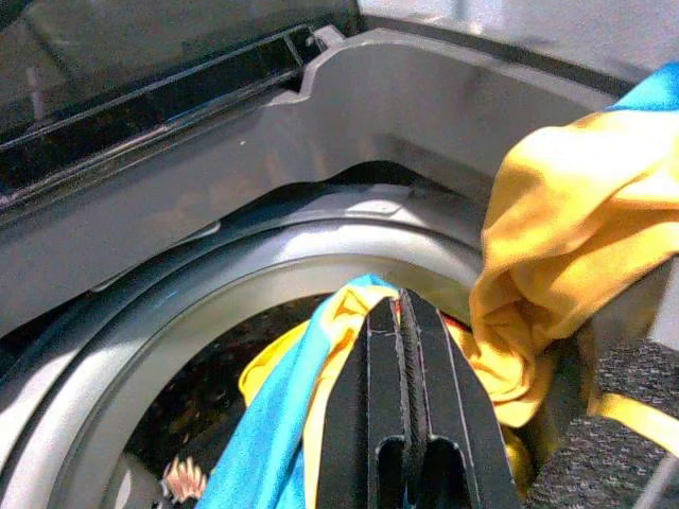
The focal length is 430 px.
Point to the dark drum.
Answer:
(202, 391)

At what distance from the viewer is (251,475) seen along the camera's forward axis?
0.266m

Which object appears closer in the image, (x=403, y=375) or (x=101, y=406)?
(x=403, y=375)

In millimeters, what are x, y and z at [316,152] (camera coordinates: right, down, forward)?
(-18, -74, 316)

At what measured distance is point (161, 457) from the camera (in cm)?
40.6

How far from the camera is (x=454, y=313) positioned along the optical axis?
369 mm

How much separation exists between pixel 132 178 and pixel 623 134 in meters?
0.254

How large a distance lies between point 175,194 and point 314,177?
10.3 centimetres

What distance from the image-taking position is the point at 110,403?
342mm

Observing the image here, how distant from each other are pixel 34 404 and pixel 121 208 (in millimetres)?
153

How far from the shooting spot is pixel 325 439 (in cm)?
7.0

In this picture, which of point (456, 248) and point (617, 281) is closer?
point (617, 281)

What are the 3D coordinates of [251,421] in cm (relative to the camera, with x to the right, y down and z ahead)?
(-6.4, 12.1, 30.9)

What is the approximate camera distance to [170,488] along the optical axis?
38.9 centimetres

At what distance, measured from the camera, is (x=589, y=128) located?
177 millimetres

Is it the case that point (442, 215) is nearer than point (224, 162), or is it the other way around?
point (224, 162)

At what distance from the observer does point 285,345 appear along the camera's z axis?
1.326ft

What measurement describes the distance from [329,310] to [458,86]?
0.555ft
